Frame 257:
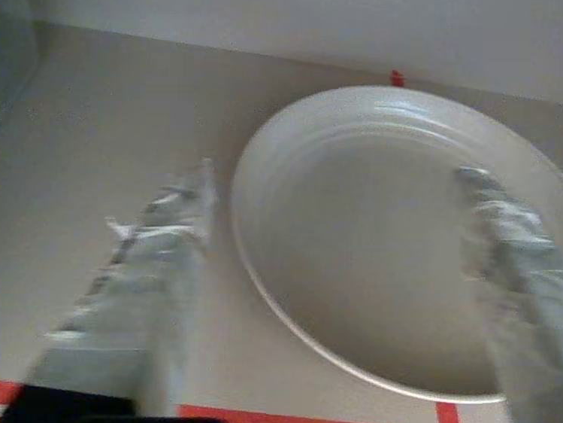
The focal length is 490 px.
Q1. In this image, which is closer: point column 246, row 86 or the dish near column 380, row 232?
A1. the dish near column 380, row 232

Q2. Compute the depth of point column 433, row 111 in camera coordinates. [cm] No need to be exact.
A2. about 31 cm

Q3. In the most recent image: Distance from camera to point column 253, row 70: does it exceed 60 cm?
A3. no

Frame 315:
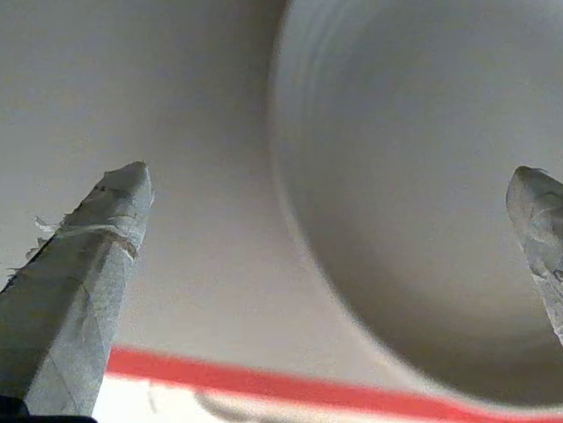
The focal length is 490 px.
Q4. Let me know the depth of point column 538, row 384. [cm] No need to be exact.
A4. about 17 cm

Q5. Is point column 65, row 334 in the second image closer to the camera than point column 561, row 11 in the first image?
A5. yes

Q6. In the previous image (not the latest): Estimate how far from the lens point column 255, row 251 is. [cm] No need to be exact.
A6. about 23 cm

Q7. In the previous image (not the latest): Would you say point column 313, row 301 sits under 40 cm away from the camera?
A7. yes

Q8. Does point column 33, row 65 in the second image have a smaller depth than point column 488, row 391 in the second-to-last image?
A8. yes

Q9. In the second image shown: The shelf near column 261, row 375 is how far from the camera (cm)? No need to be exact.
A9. about 16 cm

